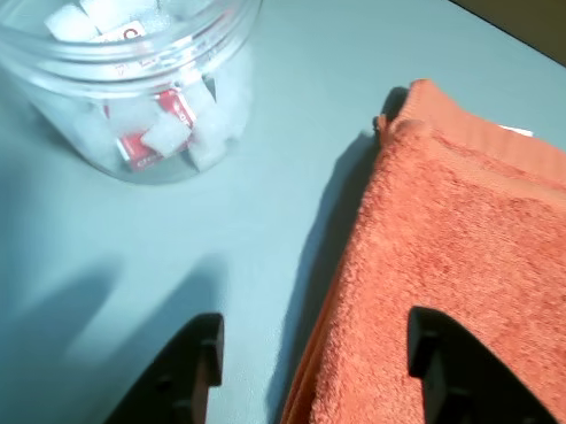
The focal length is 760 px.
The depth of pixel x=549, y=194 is 26 cm.
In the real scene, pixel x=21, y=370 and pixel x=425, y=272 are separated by 13 cm, point to point.
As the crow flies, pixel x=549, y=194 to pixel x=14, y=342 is 18 cm.
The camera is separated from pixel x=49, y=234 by 23 cm.
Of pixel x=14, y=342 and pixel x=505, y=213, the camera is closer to pixel x=14, y=342.
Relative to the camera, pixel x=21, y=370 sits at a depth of 21 cm.
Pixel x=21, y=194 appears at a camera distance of 23 cm.
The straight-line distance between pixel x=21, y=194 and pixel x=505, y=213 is 16 cm.
